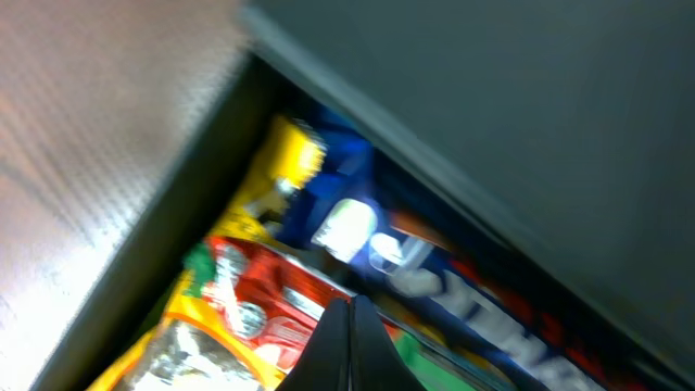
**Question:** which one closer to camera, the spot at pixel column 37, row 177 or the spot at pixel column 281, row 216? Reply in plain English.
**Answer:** The spot at pixel column 281, row 216.

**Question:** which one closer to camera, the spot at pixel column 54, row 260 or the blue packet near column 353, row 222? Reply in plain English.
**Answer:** The blue packet near column 353, row 222.

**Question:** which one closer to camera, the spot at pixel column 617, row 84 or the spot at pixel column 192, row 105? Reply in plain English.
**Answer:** The spot at pixel column 617, row 84.

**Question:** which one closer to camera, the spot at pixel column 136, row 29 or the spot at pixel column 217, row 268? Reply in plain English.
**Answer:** The spot at pixel column 217, row 268.

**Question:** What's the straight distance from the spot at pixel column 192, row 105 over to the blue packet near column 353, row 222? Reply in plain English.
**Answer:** Around 0.101 meters, point to point.

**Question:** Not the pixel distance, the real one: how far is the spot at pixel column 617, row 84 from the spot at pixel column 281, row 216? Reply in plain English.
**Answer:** Around 0.138 meters.

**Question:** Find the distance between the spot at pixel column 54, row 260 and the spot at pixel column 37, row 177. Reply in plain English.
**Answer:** ~0.047 meters

